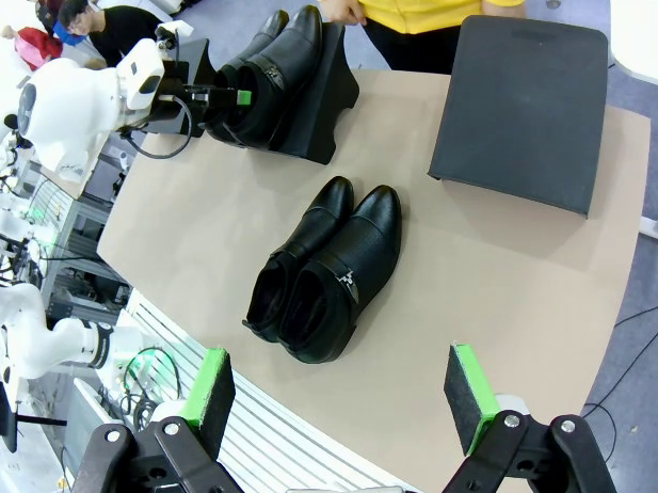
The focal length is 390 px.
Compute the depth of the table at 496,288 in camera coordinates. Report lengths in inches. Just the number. 18.2
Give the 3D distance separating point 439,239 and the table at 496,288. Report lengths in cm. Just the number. 10.6
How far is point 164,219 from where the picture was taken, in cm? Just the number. 86.1
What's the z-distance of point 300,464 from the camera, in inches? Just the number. 26.0
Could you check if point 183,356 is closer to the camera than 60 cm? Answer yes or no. no
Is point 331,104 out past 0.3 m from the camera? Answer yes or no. yes
